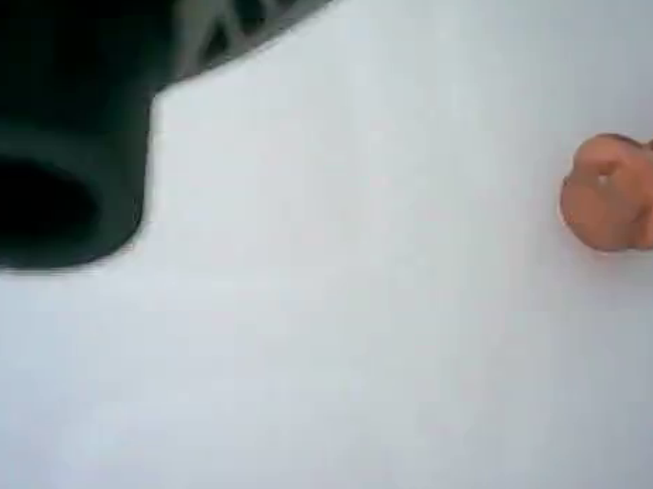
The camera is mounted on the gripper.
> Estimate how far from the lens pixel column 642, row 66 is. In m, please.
0.21 m
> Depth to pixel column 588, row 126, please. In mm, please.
212 mm
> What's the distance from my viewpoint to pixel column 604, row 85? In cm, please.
21 cm
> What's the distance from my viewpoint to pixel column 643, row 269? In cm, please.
22 cm
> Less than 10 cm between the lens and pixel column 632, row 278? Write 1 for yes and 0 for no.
0
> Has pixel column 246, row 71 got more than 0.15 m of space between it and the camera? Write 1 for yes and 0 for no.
1
